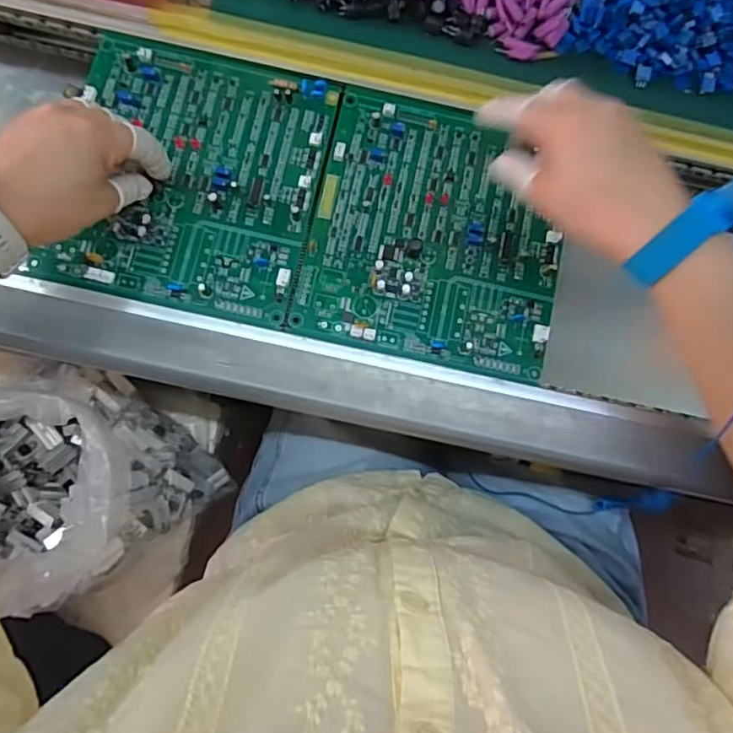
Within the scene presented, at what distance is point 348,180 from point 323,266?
0.067 metres

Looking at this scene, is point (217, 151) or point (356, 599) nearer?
point (356, 599)

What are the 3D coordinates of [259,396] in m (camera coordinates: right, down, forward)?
(-0.072, 0.019, 0.400)

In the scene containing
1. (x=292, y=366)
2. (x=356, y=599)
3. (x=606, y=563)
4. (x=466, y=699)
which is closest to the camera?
(x=466, y=699)

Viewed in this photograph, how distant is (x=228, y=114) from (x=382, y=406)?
23.9 centimetres

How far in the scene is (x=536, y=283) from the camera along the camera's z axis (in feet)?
1.367

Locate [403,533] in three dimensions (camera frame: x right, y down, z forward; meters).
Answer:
(0.027, 0.119, 0.439)

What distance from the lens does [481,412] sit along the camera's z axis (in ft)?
1.310

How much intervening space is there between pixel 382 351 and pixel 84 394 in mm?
296

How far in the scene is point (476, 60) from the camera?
1.375 ft

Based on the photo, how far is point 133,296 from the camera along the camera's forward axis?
1.316 ft

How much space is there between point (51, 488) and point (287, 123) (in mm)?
411

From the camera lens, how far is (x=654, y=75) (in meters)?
0.420

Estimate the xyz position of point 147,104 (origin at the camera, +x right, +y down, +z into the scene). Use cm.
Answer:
(-15.9, -19.1, 41.6)

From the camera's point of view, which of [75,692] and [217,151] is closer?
[75,692]

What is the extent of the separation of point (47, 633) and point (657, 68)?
0.762 m

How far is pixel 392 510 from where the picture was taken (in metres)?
0.453

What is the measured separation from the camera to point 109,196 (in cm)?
35.6

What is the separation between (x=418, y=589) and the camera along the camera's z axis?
0.310m

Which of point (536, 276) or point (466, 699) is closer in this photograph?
point (466, 699)

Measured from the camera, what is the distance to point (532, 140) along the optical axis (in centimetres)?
32.9

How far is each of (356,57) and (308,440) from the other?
337 mm

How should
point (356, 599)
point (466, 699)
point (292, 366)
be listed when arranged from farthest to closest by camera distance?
point (292, 366)
point (356, 599)
point (466, 699)
